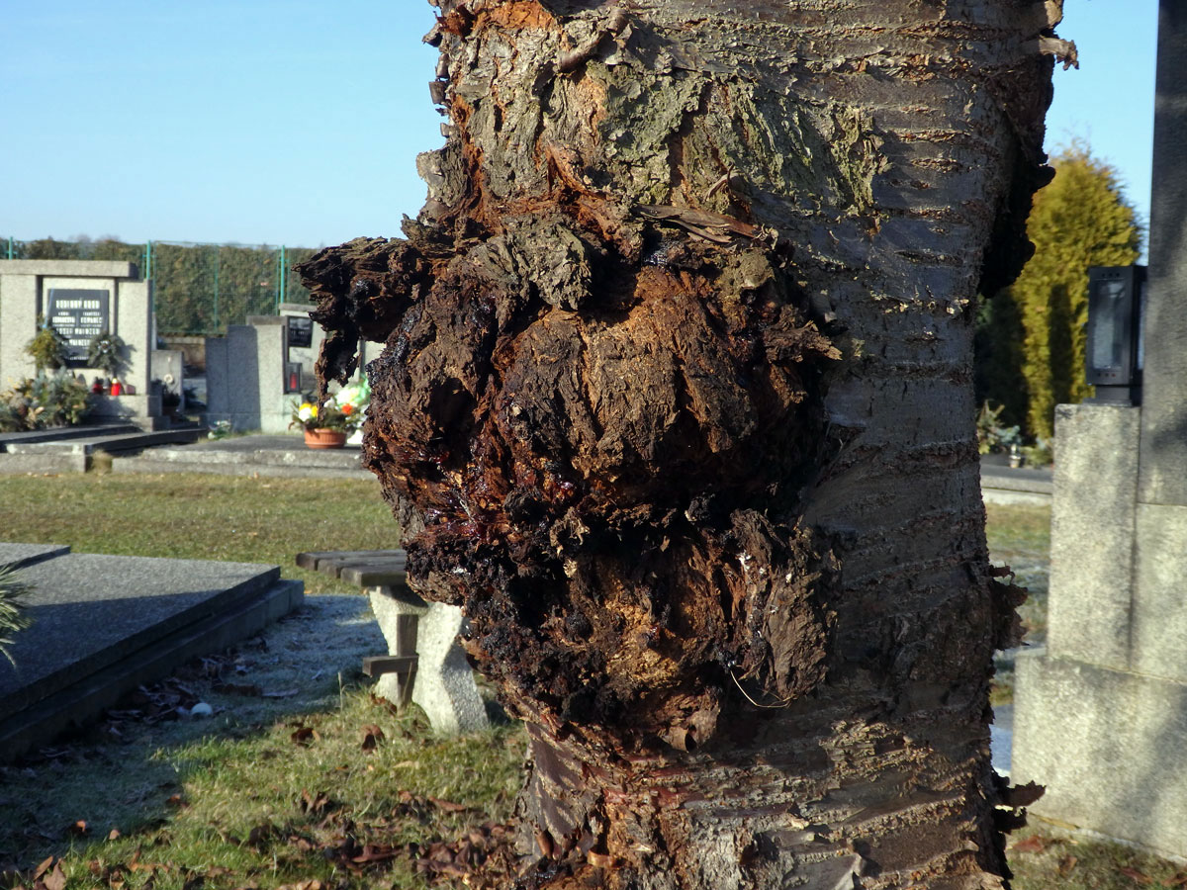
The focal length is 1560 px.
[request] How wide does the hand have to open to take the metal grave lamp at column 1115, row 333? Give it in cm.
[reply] About 10.5 cm, judging by the image.
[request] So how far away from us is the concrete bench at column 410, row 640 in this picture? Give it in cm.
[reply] It's 366.0 cm away.
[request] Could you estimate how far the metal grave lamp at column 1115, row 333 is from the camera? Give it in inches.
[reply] 120.8 in from the camera.
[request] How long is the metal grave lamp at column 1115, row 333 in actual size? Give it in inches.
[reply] Around 10.7 in long.
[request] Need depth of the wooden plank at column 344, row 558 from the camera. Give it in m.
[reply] It's about 3.804 m away.
